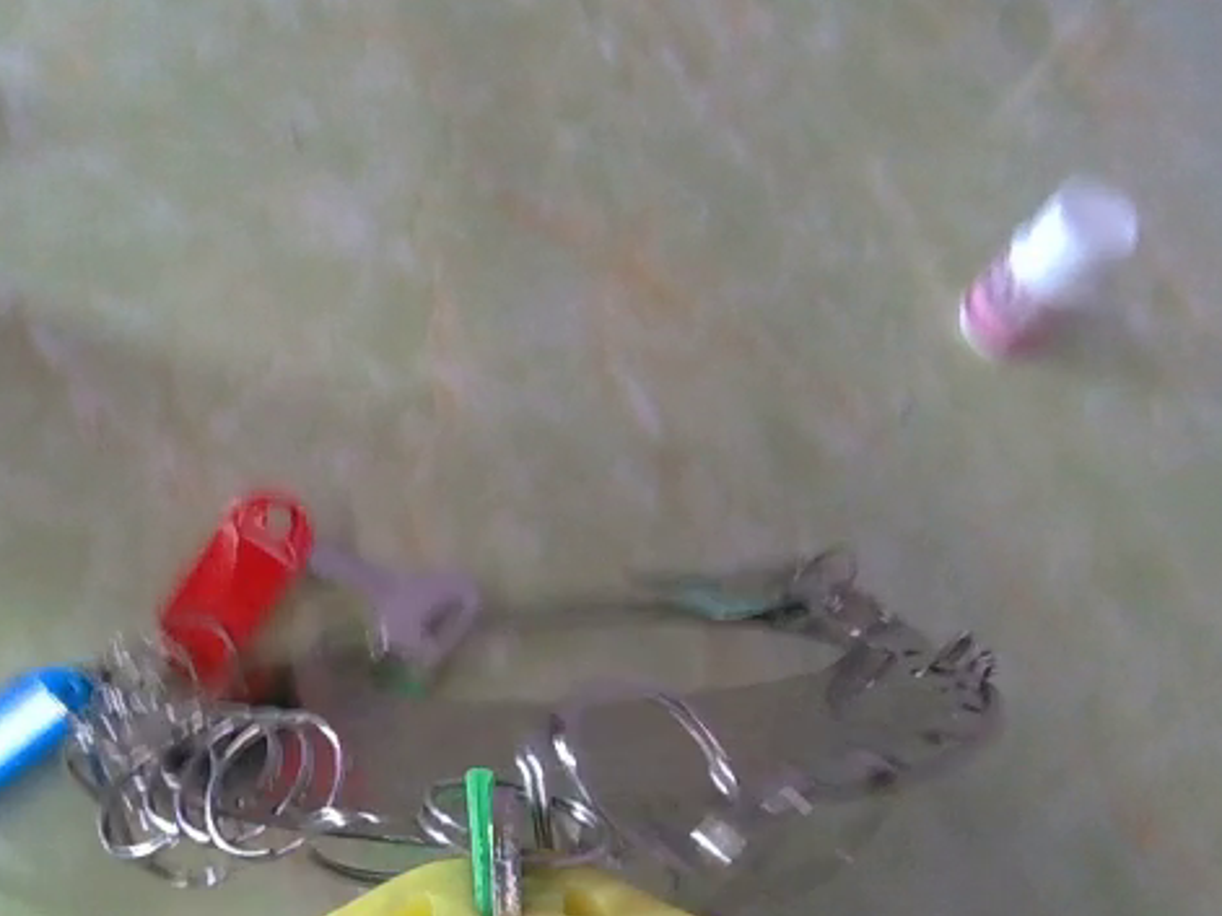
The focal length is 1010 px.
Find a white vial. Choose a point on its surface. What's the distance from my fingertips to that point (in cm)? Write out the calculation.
Where the fingertips would meet: pixel (498, 914), depth ≈ 9.3 cm
White vial: pixel (1044, 271), depth ≈ 30.2 cm
Ahead = object depth - fingertip depth = 30.2 - 9.3 = 20.9 cm
Right of the fingertips ≈ 16.8 cm
Down from the fingertips ≈ -11.1 cm
Straight-line distance = sqrt(ahead^2 + right^2 + down^2) = sqrt(20.9^2 + 16.8^2 + (-11.1)^2) = 29.0 cm
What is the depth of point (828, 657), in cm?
27.1
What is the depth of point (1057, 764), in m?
0.266
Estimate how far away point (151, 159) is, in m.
0.320
